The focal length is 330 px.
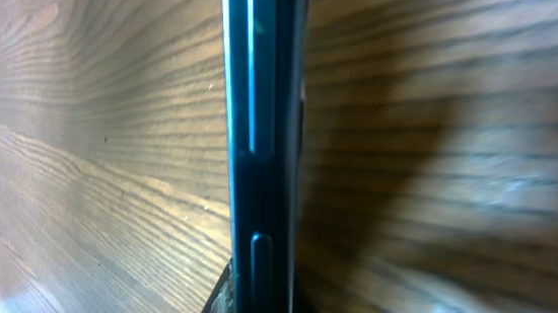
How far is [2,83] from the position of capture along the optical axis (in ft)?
1.32

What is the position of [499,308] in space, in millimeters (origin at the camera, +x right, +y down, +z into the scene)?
(59, 40, 87)

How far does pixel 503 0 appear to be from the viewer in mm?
83

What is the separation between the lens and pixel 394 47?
0.10 m

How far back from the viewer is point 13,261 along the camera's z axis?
435 mm

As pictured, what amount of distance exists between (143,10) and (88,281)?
220 mm

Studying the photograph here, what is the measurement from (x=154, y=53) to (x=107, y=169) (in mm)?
98

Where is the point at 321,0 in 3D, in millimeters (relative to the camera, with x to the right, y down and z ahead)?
(14, -54, 114)

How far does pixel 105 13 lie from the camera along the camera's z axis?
216mm

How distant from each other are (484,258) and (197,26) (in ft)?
0.48

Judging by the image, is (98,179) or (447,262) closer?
(447,262)

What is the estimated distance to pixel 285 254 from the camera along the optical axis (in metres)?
0.06

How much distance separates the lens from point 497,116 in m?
0.09

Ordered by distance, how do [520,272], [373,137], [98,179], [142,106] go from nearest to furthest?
[520,272] < [373,137] < [142,106] < [98,179]

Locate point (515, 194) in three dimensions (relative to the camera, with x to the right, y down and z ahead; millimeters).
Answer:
(60, 10, 84)

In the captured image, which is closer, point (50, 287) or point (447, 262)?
point (447, 262)

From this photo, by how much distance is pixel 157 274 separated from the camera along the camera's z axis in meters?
0.20

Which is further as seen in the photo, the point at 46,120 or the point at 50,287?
the point at 50,287

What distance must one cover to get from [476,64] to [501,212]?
39 millimetres

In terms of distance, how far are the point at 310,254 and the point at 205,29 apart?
111 mm

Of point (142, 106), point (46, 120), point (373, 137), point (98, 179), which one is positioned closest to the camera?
point (373, 137)

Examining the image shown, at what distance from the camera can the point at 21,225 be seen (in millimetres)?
393
